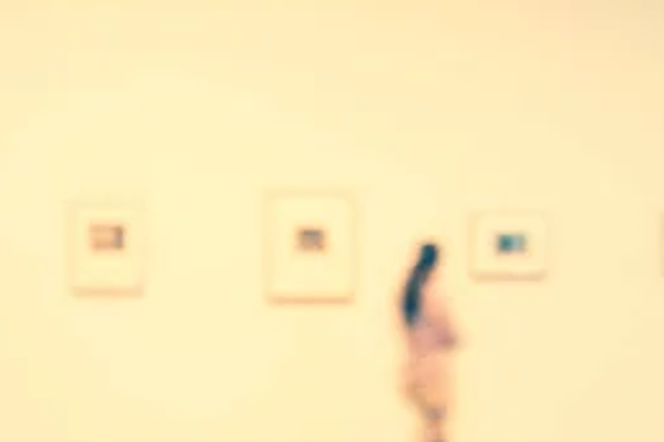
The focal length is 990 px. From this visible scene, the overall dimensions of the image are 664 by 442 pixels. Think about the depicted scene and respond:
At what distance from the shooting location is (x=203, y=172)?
8.19 metres

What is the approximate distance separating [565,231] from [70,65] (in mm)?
4393

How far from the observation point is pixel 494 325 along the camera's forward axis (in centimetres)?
859

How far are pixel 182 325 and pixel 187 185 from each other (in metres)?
1.16

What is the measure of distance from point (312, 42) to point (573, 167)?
2459mm

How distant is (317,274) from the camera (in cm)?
827

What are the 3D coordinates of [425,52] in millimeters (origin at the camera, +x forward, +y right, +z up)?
(8520, 771, 1423)

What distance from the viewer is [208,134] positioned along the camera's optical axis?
8197 millimetres

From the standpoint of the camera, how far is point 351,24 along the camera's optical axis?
8.40m

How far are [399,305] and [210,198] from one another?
1993 mm

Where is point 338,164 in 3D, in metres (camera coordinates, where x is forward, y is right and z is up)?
(8.37, 0.04, 0.47)

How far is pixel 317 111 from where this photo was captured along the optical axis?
8344 millimetres

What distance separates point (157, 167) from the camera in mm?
8128

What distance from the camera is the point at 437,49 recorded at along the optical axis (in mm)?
8540

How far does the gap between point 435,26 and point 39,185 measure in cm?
357

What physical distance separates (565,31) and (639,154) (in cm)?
123

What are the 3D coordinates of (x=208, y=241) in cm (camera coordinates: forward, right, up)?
(818, -103, -17)

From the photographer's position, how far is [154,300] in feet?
26.6
